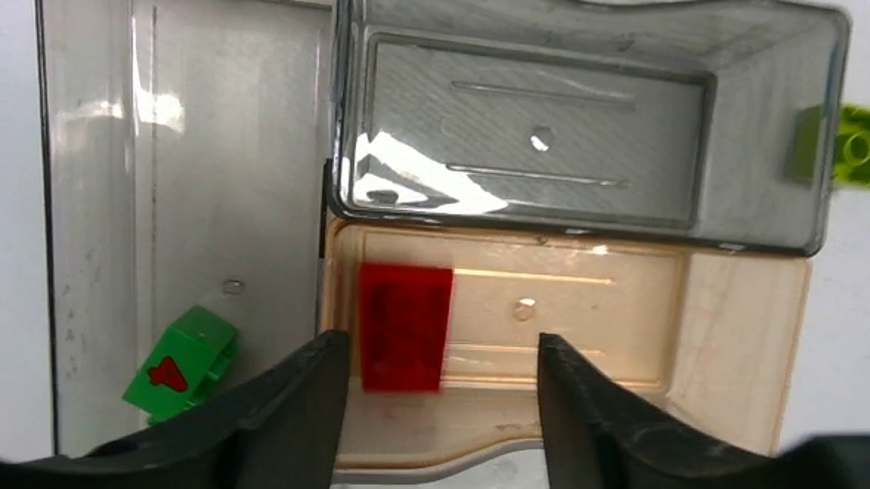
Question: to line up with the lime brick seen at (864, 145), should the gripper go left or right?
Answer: Right

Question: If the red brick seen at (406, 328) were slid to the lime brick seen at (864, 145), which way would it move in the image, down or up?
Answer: Up

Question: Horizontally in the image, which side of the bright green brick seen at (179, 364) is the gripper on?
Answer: Right

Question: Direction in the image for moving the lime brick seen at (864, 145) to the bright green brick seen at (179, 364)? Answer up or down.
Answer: Down

